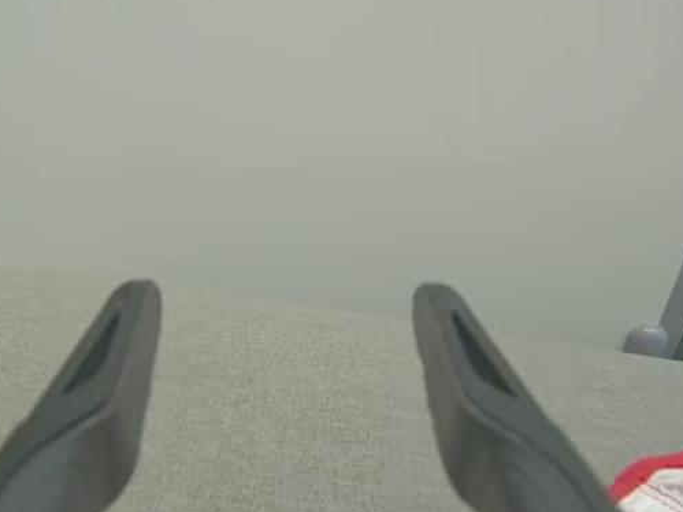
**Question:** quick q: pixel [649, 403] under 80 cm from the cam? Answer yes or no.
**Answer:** yes

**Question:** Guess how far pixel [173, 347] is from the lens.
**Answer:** about 35.3 cm

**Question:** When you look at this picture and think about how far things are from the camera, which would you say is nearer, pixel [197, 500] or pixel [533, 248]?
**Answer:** pixel [197, 500]

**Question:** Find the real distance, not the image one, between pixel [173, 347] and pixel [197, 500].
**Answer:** about 11.4 cm

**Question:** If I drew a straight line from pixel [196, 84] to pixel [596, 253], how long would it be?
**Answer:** about 42.7 cm

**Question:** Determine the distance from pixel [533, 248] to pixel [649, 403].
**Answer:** about 33.4 cm

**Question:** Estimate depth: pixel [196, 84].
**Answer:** about 64.7 cm

